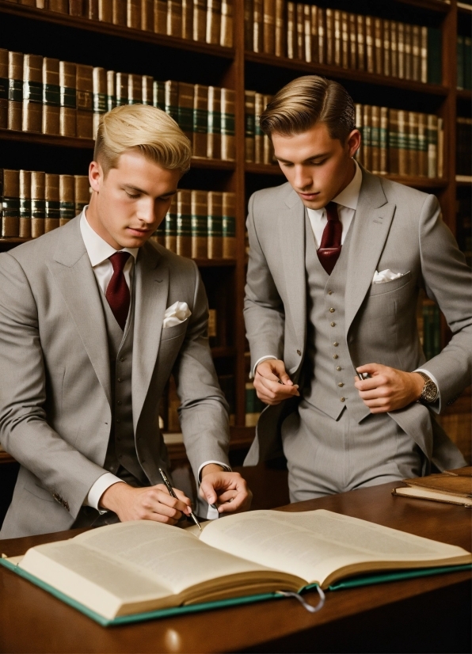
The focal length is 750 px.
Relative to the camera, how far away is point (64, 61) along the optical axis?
2871 mm

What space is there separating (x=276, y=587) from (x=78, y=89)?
7.09 ft

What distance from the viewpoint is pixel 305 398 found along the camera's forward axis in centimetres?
209

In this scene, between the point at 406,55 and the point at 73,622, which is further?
the point at 406,55

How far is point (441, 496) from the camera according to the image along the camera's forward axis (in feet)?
5.13

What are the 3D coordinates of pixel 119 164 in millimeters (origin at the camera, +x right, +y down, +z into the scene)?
(-273, -380, 1747)

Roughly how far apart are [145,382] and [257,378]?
1.09 ft

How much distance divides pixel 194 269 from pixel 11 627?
1.21 meters

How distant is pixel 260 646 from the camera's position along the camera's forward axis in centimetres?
92

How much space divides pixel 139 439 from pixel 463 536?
82 cm

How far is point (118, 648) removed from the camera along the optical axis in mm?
902

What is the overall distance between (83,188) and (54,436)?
1.33 meters

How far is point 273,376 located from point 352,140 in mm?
671

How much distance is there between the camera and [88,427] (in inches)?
69.6

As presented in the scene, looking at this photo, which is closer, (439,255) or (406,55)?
(439,255)

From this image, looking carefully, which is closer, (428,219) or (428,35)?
(428,219)

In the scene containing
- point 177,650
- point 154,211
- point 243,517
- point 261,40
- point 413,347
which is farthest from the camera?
point 261,40

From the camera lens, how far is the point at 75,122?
8.86 feet

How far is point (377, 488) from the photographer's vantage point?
1700 mm

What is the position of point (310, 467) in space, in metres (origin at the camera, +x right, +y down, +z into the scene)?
(0.20, 0.39, 2.06)

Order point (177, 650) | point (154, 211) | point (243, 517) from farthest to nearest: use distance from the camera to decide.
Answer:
point (154, 211)
point (243, 517)
point (177, 650)

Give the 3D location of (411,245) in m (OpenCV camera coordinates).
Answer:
(0.47, -0.22, 2.02)

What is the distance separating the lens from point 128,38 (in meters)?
2.77
